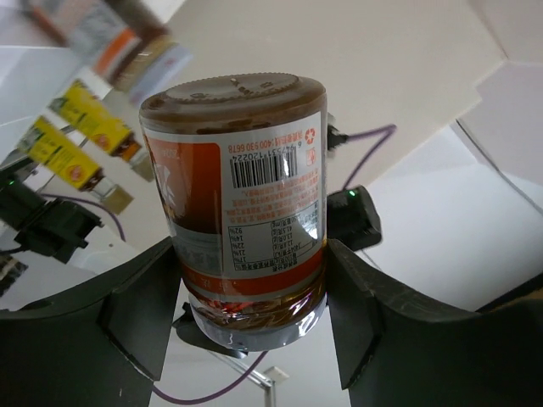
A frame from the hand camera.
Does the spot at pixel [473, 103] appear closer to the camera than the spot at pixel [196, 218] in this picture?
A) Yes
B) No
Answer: B) No
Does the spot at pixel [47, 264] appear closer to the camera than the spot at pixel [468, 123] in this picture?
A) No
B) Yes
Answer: B) Yes
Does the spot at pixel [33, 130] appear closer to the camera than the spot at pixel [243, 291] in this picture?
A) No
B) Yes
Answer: A) No
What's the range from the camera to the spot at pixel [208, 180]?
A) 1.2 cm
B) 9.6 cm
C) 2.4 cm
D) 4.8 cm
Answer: B) 9.6 cm
